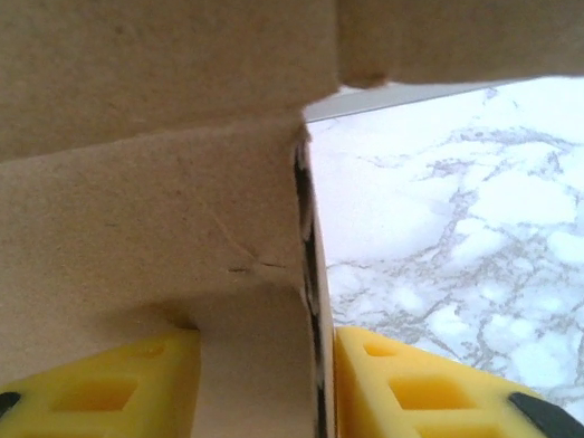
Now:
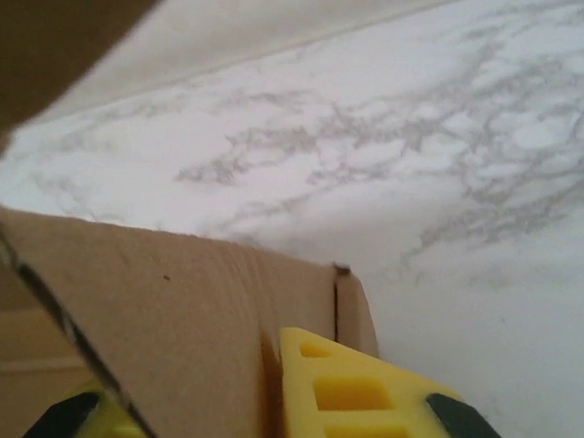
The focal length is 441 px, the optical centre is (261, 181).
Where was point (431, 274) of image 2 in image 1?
out of view
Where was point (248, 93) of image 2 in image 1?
hidden
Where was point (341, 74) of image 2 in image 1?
hidden
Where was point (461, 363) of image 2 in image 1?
out of view
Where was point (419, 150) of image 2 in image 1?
hidden
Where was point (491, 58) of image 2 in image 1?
[468, 215]
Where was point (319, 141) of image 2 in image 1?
hidden
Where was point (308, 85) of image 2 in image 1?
hidden
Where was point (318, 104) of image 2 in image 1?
hidden
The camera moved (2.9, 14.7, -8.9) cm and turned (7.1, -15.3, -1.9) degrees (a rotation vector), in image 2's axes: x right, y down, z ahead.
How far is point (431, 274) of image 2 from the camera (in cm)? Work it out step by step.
Match in image 1: out of view, so can't triangulate
Depth ≈ 21.3 cm
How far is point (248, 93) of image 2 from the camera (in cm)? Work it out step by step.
Match in image 1: hidden, so can't triangulate
Depth ≈ 41.0 cm
